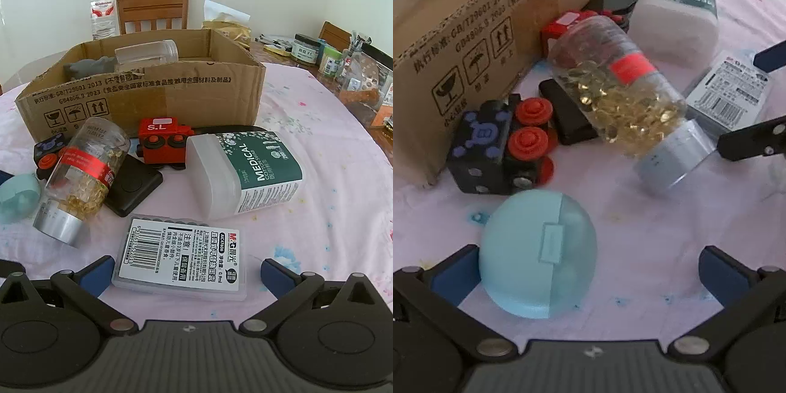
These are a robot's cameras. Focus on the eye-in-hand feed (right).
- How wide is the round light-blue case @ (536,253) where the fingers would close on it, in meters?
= 0.047
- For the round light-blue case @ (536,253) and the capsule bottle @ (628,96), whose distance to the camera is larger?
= capsule bottle
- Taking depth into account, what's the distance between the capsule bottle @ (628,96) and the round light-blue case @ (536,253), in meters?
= 0.080
